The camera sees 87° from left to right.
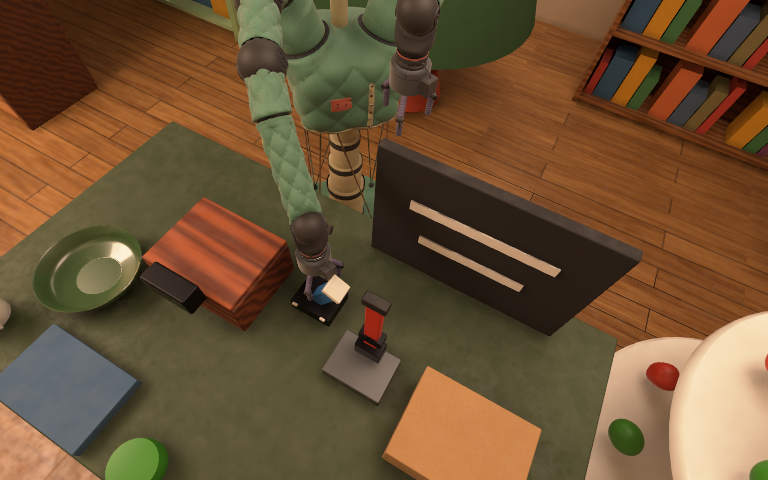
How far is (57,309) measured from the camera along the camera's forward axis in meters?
1.009

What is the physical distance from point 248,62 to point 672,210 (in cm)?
259.5

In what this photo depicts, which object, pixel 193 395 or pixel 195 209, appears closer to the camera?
pixel 193 395

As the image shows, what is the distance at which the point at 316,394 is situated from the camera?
99.4 cm

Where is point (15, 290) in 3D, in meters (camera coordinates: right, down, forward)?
(-0.981, 0.134, 1.088)

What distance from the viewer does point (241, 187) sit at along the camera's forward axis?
131.6cm

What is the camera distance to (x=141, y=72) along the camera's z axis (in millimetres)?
2821

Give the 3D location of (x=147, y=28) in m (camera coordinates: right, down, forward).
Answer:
(-1.790, -1.601, 3.092)

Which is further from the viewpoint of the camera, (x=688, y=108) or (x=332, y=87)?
(x=688, y=108)

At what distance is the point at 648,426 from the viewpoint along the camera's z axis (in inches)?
51.84

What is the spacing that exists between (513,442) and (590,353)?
0.394 metres

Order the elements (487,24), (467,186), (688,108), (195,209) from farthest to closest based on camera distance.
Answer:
(688,108), (487,24), (195,209), (467,186)

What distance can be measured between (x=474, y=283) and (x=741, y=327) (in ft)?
2.251

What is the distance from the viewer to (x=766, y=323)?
1060 millimetres

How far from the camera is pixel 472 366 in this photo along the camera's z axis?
1054mm

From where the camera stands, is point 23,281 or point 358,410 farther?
point 23,281

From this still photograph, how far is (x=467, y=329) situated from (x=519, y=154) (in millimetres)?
1826

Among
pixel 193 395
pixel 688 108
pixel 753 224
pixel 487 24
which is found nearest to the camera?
pixel 193 395

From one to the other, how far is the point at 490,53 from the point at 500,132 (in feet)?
2.561

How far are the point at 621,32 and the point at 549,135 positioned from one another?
702 mm

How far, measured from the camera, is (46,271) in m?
1.080

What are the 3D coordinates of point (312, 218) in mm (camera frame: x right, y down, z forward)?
(-150, -45, 856)

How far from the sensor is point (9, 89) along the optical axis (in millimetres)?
2276
